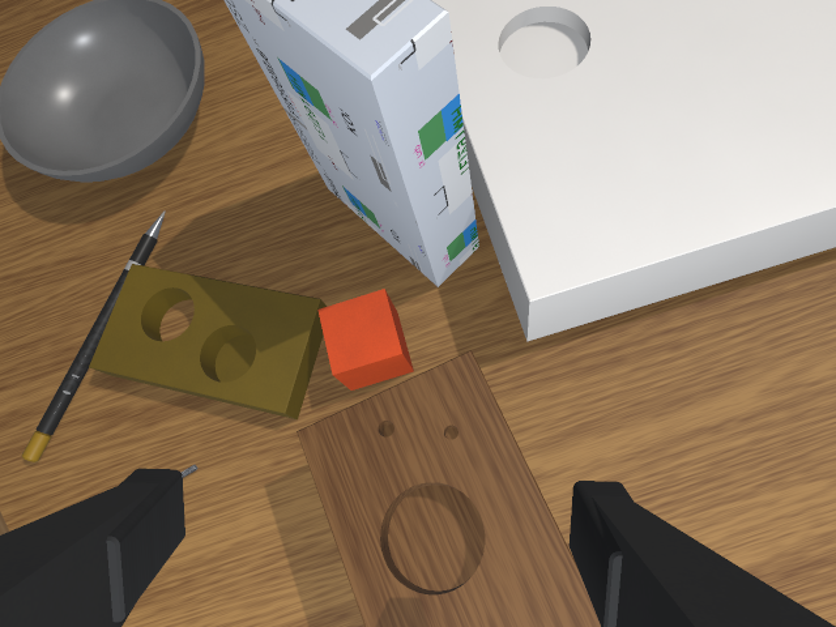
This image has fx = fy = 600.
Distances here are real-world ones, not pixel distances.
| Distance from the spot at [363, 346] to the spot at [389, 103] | 5 in |
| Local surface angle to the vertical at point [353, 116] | 0 deg |
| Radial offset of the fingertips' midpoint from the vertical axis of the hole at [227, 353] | 5 in |
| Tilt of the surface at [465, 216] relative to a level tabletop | 90 deg |
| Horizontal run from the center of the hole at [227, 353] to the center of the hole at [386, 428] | 4 in |
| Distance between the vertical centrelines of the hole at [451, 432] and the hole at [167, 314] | 6 in |
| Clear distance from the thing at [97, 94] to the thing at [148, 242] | 1 in |
